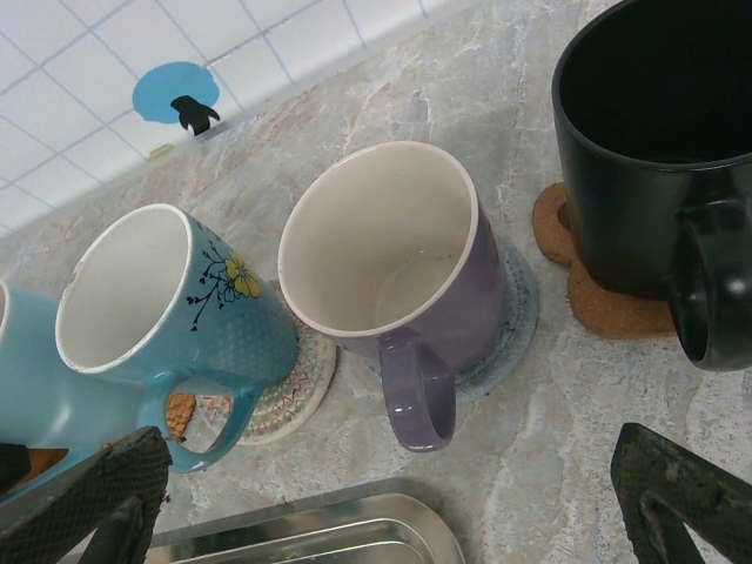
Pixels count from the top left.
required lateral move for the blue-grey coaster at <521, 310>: Right.
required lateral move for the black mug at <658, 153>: Right.
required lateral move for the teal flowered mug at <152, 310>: Left.
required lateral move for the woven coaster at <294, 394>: Left.
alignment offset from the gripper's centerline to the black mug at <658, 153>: 5.2 inches to the right and 1.3 inches up.
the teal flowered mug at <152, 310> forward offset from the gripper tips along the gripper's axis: 5.6 inches.
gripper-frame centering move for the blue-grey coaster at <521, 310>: 2.6 inches to the right and 1.6 inches down.
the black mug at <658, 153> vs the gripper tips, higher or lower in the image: Higher.
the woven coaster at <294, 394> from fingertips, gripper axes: 2.1 inches to the left, 3.9 inches down and 5.4 inches forward.
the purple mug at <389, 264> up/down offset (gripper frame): 1.2 inches down.
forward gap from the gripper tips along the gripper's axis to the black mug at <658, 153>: 6.3 inches.
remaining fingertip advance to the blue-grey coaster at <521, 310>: 5.2 inches.
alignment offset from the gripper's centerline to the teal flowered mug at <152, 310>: 5.0 inches to the left and 1.9 inches down.
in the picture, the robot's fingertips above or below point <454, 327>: Below.
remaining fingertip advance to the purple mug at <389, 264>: 6.5 inches.
